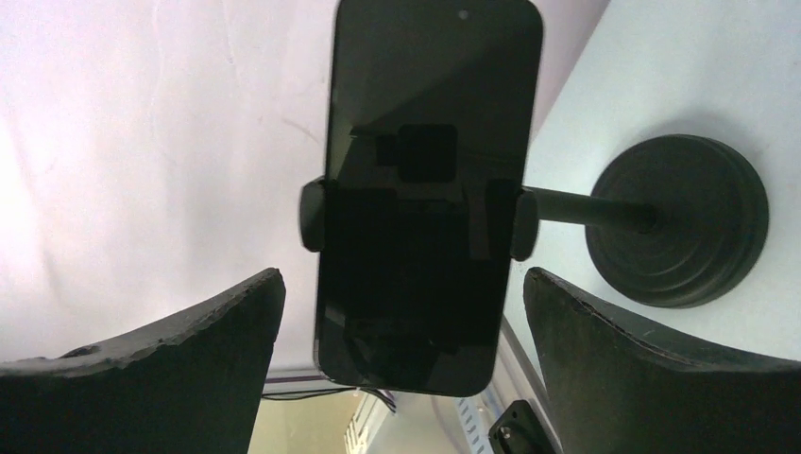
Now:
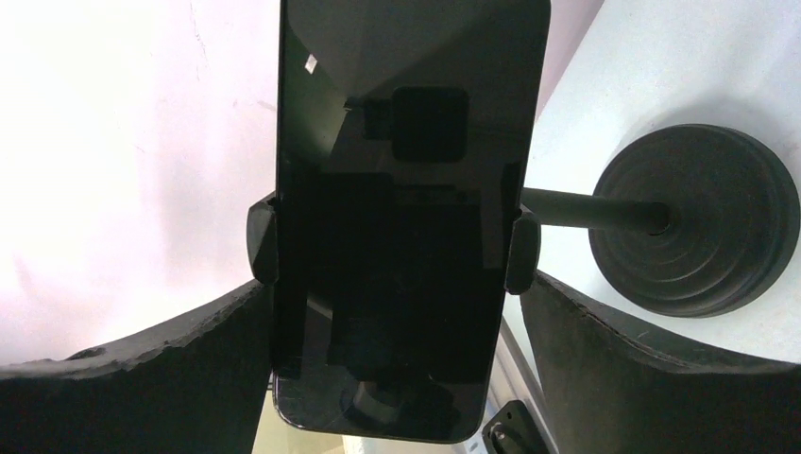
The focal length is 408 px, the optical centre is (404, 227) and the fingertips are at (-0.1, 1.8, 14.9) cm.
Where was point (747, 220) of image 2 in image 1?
[723, 217]
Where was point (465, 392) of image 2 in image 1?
[465, 355]
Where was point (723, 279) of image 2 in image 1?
[703, 270]
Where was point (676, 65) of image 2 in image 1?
[660, 85]
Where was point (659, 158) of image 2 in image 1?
[647, 164]
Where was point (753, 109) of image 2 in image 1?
[725, 121]
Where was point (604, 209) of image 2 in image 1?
[599, 208]
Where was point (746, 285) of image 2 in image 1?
[724, 275]
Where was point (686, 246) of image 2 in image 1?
[671, 242]
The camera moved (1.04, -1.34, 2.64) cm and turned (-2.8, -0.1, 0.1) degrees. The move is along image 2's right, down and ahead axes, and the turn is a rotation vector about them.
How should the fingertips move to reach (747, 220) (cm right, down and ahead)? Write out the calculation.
In image 1: (723, 217)
Lens distortion: small
Corrected for the turn = (723, 217) rotated by (2.8, 0.1, -0.1) degrees = (725, 196)
Disparity in y = 196 - 220 = -24 px
Pixels from centre = 196 - 227 = -31 px
Depth = (focal length · move down - pixels from centre · move ahead) / disparity = (408 · (-1.34) - (-31) · 2.64) / (-24) = (-546.72 - (-81.84)) / (-24) = -464.88 / (-24) = 19.4 cm
Right of the camera ≈ 16.6 cm
Down from the camera ≈ -0.3 cm
Offset = (right, down, depth) - fingertips = (16.6, -0.3, 19.4) - (-0.1, 1.8, 14.9) = (16.7, -2.1, 4.5) cm
Between the fingers? no
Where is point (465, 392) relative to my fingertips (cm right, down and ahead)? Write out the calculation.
In image 1: (465, 355)
Lens distortion: small
Corrected for the turn = (465, 355) rotated by (2.8, 0.1, -0.1) degrees = (465, 333)
Disparity in y = 333 - 392 = -59 px
Pixels from centre = 333 - 227 = 106 px
Depth = (focal length · move down - pixels from centre · move ahead) / disparity = (408 · (-1.34) - 106 · 2.64) / (-59) = (-546.72 - 279.84) / (-59) = -826.56 / (-59) = 14.0 cm
Right of the camera = (x - centre x) · depth / focal length = (465 - 404) · 14.0 / 408 = 2.1 cm
Down from the camera = (y - centre y) · depth / focal length = (392 - 227) · 14.0 / 408 = 5.7 cm
Offset = (right, down, depth) - fingertips = (2.1, 5.7, 14.0) - (-0.1, 1.8, 14.9) = (2.2, 3.9, -0.9) cm
Between the fingers? maybe
